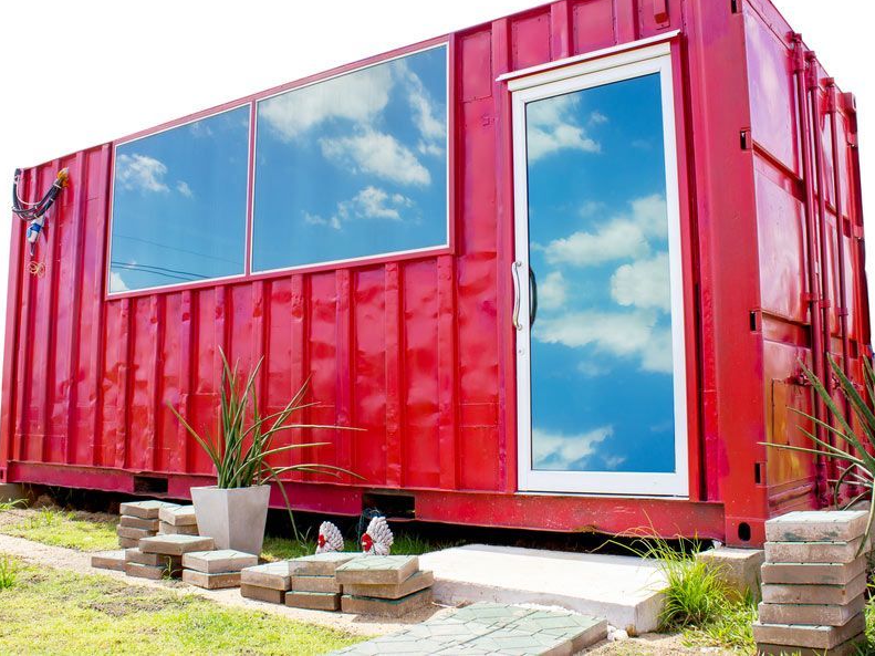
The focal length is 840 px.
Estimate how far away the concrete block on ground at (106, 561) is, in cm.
504.7
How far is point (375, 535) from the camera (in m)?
4.855
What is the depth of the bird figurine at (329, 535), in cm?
506.2
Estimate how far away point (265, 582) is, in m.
4.133
